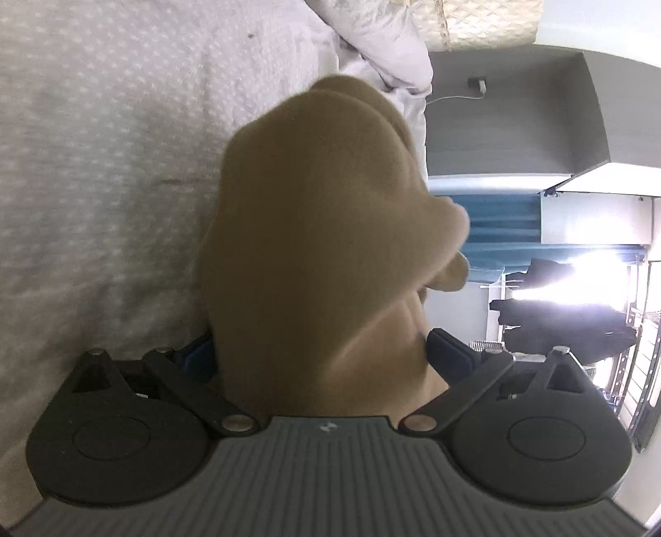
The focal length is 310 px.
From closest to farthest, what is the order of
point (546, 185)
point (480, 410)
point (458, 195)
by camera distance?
point (480, 410)
point (546, 185)
point (458, 195)

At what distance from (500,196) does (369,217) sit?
243.6cm

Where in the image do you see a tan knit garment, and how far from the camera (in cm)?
[322, 207], 8.5 cm

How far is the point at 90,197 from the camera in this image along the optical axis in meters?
0.085

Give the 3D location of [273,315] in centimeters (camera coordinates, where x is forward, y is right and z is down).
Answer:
(8.7, -1.7, 1.8)

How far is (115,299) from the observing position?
0.098 m

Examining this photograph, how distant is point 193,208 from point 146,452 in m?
0.118

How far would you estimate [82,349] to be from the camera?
83mm

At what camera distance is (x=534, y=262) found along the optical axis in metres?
1.738

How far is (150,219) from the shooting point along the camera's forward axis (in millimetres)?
115

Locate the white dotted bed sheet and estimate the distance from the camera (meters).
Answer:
[103,165], 0.089 meters

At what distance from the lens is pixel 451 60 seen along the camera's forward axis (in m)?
1.067

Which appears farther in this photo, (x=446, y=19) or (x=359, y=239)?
(x=446, y=19)

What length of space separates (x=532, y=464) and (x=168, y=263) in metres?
0.148

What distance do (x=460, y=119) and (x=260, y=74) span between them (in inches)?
58.27

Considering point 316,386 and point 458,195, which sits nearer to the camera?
point 316,386

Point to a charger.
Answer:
[477,85]

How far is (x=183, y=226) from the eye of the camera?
0.133 m

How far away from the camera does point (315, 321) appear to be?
83 mm

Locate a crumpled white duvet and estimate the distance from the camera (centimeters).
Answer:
(384, 46), 37.1 centimeters

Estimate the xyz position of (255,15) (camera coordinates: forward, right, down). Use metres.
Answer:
(0.156, -0.053, -0.163)
